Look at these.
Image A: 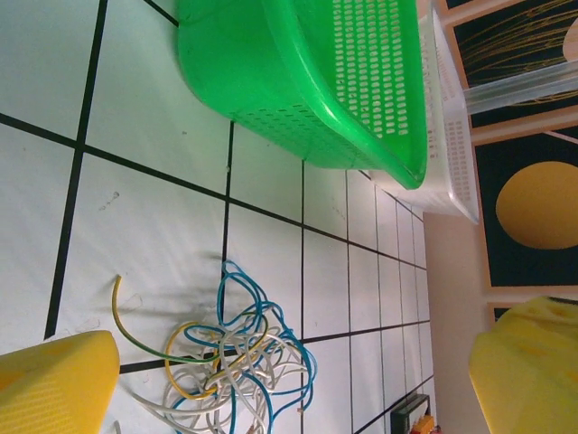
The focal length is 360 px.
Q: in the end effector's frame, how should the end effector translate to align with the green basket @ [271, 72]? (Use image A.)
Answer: Left: 10 mm, up: 58 mm.
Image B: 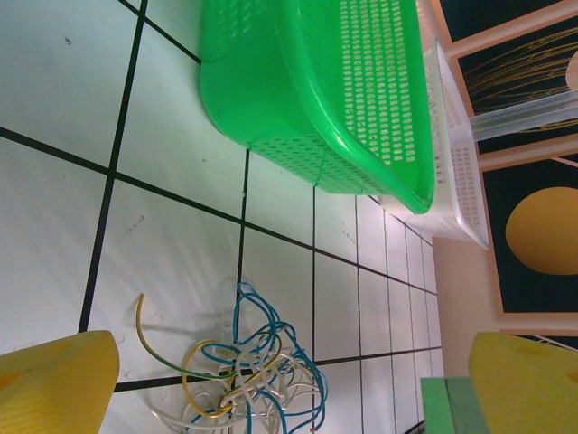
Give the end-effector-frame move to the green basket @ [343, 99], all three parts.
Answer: Right: 61 mm, up: 13 mm, forward: 355 mm.
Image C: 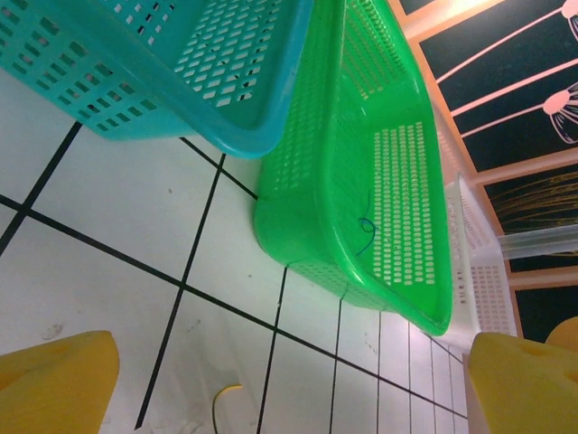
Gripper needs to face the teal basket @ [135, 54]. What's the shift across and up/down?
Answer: Left: 52 mm, up: 69 mm.
